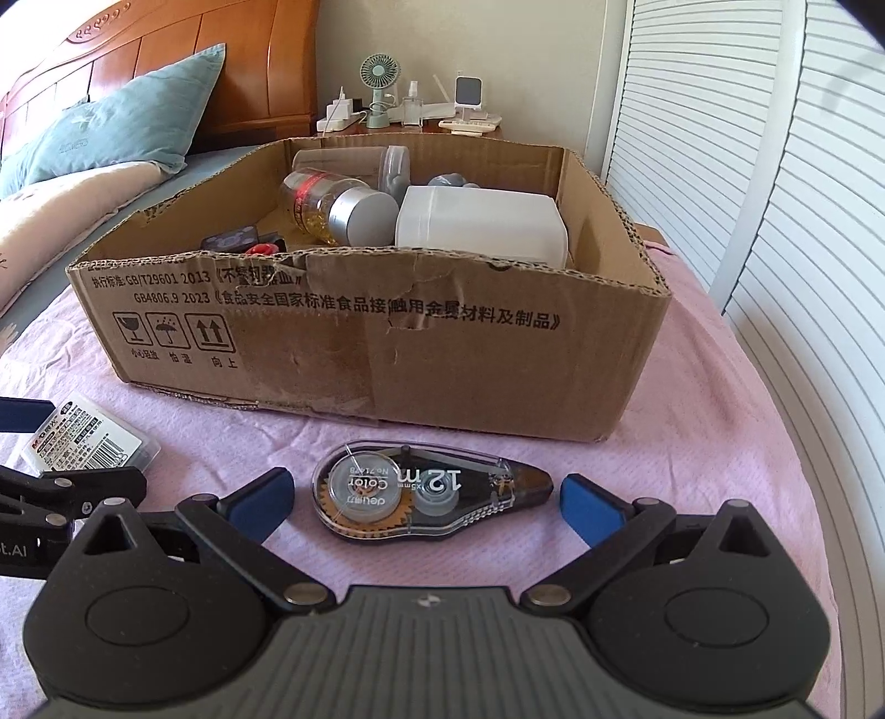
> Between the correction tape dispenser at (426, 493) and the cardboard box at (388, 343), what's the distance? Report lengths in m. Tell me briefly.
~0.053 m
> What's the distance from my viewpoint to the capsule bottle at (338, 210)? Report lengths in m. Tell me briefly.
0.221 m.
> Which is nearer in depth, the correction tape dispenser at (426, 493) or the white container at (482, 227)? Answer in a sentence.
The correction tape dispenser is closer to the camera.
